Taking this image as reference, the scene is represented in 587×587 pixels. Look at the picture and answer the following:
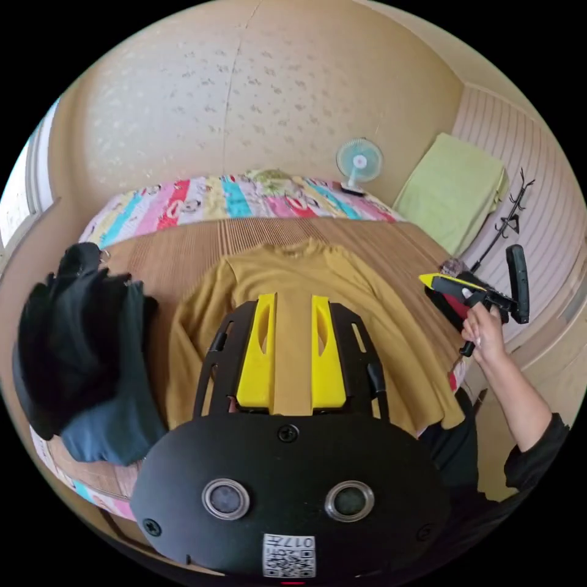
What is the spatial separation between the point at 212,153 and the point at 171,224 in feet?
3.086

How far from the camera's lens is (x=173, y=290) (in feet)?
1.417

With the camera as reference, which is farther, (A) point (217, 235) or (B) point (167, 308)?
(A) point (217, 235)

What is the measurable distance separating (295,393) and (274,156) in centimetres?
173.3

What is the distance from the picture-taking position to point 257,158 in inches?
46.84

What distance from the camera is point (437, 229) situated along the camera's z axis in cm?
161.9

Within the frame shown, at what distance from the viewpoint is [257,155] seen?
3.833 ft

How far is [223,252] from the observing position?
0.579 meters

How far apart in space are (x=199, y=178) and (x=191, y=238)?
1021 millimetres

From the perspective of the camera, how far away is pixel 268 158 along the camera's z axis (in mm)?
1217

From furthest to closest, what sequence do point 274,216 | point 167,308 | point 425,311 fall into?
point 274,216 → point 425,311 → point 167,308

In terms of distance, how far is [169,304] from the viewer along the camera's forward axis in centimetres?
40.0

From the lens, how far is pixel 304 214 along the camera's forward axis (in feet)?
3.015

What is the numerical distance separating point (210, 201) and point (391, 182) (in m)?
2.170

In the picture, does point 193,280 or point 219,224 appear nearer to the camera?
point 193,280

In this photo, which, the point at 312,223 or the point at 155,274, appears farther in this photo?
the point at 312,223

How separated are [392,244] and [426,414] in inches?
33.22

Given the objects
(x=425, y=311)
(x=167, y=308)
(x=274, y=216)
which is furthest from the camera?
(x=274, y=216)

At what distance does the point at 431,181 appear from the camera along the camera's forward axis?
1.476 meters

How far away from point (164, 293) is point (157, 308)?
5.4cm

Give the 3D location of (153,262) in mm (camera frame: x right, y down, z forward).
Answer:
(-504, -131, 482)

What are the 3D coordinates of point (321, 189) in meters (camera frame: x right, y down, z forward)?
(0.220, -0.943, 1.304)

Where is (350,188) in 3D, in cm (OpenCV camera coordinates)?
(52.3, -107.3, 141.4)
